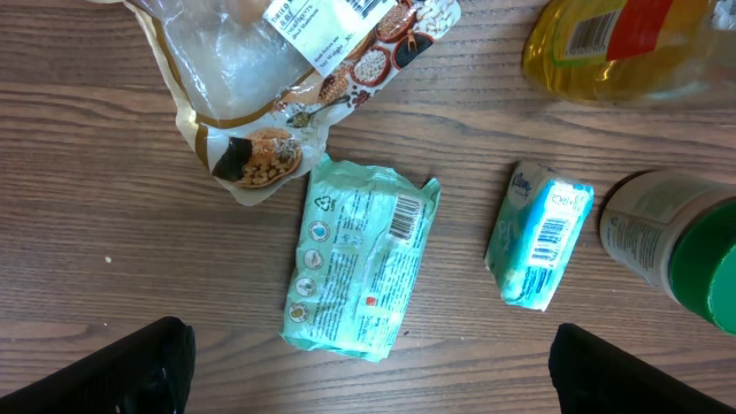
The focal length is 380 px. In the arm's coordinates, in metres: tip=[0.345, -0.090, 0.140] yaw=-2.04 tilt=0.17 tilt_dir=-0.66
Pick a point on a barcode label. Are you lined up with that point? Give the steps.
Barcode label: at (407, 212)
Where the gripper would land: (360, 204)
Gap right in the picture ≈ 0.027 m
Gap up in the picture ≈ -0.005 m
Picture right, in the arm's axes = (cos(yaw), sin(yaw)) = (cos(-2.04), sin(-2.04)) = (-0.452, -0.892)
Picture up, in the arm's axes = (-sin(yaw), cos(yaw)) = (0.892, -0.452)
Move = gap right × picture right + gap up × picture up = 0.027 × (-0.452, -0.892) + (-0.005) × (0.892, -0.452) = (-0.017, -0.022) m
Goal = tip + move = (0.345, -0.090) + (-0.017, -0.022) = (0.328, -0.112) m
Length of the move = √((-0.017)² + (-0.022)²) = 0.028 m
Lined up (within 0.02 m)? 0.028 ≥ 0.02, so no
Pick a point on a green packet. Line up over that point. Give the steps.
Green packet: at (369, 213)
Where the gripper would land: (360, 204)
Gap right in the picture ≈ 0.005 m
Gap up in the picture ≈ -0.005 m
Picture right, in the arm's axes = (cos(yaw), sin(yaw)) = (cos(-2.04), sin(-2.04)) = (-0.452, -0.892)
Picture up, in the arm's axes = (-sin(yaw), cos(yaw)) = (0.892, -0.452)
Move = gap right × picture right + gap up × picture up = 0.005 × (-0.452, -0.892) + (-0.005) × (0.892, -0.452) = (-0.007, -0.002) m
Goal = tip + move = (0.345, -0.090) + (-0.007, -0.002) = (0.338, -0.092) m
Length of the move = √((-0.007)² + (-0.002)²) = 0.007 m
Lined up to begin with (within 0.02 m)? 0.007 < 0.02, so yes
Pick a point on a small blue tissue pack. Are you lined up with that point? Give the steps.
Small blue tissue pack: at (547, 200)
Where the gripper would land: (360, 204)
Gap right in the picture ≈ 0.093 m
Gap up in the picture ≈ 0.010 m
Picture right, in the arm's axes = (cos(yaw), sin(yaw)) = (cos(-2.04), sin(-2.04)) = (-0.452, -0.892)
Picture up, in the arm's axes = (-sin(yaw), cos(yaw)) = (0.892, -0.452)
Move = gap right × picture right + gap up × picture up = 0.093 × (-0.452, -0.892) + 0.010 × (0.892, -0.452) = (-0.033, -0.087) m
Goal = tip + move = (0.345, -0.090) + (-0.033, -0.087) = (0.312, -0.177) m
Length of the move = √((-0.033)² + (-0.087)²) = 0.093 m
Lined up (within 0.02 m)? 0.093 ≥ 0.02, so no
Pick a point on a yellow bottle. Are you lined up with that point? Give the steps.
Yellow bottle: at (619, 52)
Where the gripper would land: (360, 204)
Gap right in the picture ≈ 0.093 m
Gap up in the picture ≈ 0.077 m
Picture right, in the arm's axes = (cos(yaw), sin(yaw)) = (cos(-2.04), sin(-2.04)) = (-0.452, -0.892)
Picture up, in the arm's axes = (-sin(yaw), cos(yaw)) = (0.892, -0.452)
Move = gap right × picture right + gap up × picture up = 0.093 × (-0.452, -0.892) + 0.077 × (0.892, -0.452) = (0.027, -0.118) m
Goal = tip + move = (0.345, -0.090) + (0.027, -0.118) = (0.372, -0.208) m
Length of the move = √(0.027² + (-0.118)²) = 0.121 m
Lined up (within 0.02 m)? 0.121 ≥ 0.02, so no
